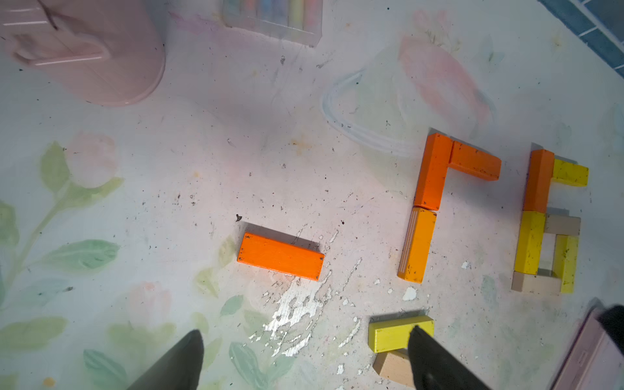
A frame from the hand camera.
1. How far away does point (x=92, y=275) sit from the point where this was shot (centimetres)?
That's 19.6 cm.
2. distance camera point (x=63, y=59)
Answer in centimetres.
13.0 cm from the camera.
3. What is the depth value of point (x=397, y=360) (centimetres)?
The camera is 27.1 cm from point (x=397, y=360).
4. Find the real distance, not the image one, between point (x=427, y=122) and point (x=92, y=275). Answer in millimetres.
About 399 mm, straight-line.
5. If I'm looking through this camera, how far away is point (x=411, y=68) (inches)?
11.0 in, roughly.
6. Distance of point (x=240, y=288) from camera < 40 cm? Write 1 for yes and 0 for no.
1
